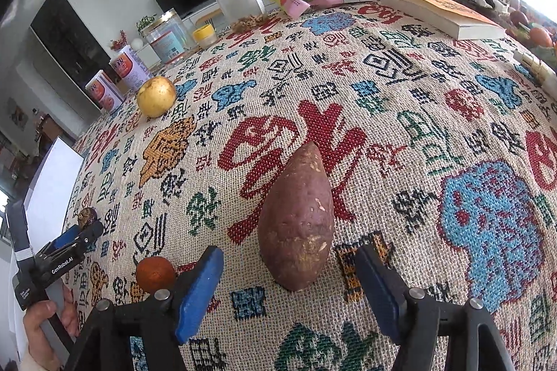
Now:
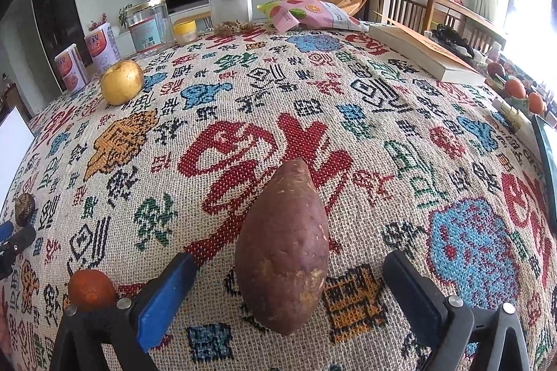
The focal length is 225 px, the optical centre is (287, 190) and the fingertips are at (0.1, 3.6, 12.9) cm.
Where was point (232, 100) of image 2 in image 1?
[257, 96]
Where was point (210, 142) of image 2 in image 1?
[242, 137]
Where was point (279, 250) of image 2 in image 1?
[281, 222]
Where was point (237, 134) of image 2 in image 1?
[264, 127]
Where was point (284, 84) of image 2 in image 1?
[302, 72]
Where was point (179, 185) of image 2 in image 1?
[220, 178]
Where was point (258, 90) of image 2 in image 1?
[278, 82]
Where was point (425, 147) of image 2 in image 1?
[440, 112]
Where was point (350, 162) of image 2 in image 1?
[364, 138]
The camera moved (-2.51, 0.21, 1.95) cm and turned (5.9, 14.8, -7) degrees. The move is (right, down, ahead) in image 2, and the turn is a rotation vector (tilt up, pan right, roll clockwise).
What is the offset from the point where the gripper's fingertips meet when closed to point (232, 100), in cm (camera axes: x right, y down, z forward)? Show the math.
Match in image 1: (257, 96)
Lens distortion: too large to triangulate
Estimated depth ≈ 19.9 cm
Right of the camera ≈ -5.3 cm
Down from the camera ≈ -8.6 cm
Offset = (right, down, depth) - fingertips = (-5.3, -8.6, 19.9) - (0.1, 3.6, 12.9) = (-5.4, -12.2, 7.0) cm
Between the fingers? no
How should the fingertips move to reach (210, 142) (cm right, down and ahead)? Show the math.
Match in image 1: (242, 137)
Lens distortion: too large to triangulate
Estimated depth ≈ 16.5 cm
Right of the camera ≈ -6.0 cm
Down from the camera ≈ -3.7 cm
Offset = (right, down, depth) - fingertips = (-6.0, -3.7, 16.5) - (0.1, 3.6, 12.9) = (-6.1, -7.3, 3.6) cm
Between the fingers? no
